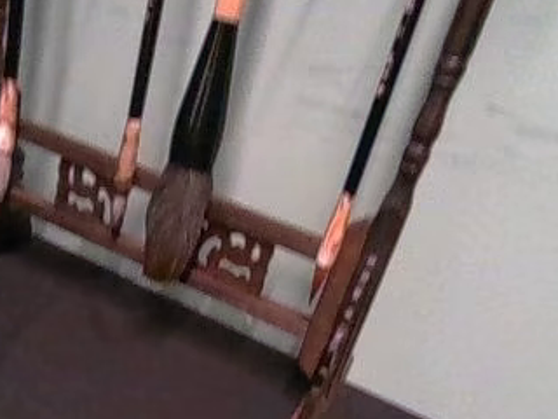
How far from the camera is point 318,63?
390 millimetres

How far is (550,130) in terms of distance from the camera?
35.6 centimetres

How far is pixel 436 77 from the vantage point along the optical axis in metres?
0.314

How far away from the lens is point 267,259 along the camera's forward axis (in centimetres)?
37.0

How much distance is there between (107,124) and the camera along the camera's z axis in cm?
45.7

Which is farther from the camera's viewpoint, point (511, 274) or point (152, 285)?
point (152, 285)

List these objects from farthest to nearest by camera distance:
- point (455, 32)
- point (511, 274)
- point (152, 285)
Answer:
point (152, 285), point (511, 274), point (455, 32)

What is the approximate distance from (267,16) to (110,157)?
0.116 metres

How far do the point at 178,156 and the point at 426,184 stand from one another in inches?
5.27

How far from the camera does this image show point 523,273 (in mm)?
377

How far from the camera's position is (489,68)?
35.9 centimetres

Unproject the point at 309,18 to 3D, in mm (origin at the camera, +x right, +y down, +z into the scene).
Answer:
(14, -100, 385)

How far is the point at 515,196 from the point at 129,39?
241mm

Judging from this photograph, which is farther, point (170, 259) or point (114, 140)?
point (114, 140)

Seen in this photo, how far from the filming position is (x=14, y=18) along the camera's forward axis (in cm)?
36.9

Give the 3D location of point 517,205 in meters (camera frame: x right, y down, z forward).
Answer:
(0.117, -0.001, 0.370)

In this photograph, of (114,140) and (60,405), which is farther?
(114,140)

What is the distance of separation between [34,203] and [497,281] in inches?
10.65

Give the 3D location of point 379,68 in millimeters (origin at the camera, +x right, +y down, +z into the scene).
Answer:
(50, -72, 379)

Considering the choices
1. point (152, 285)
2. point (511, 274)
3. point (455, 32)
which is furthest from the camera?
point (152, 285)

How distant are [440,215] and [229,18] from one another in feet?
0.505

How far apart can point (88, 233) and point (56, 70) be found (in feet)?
0.418

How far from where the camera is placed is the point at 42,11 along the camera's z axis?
449 mm
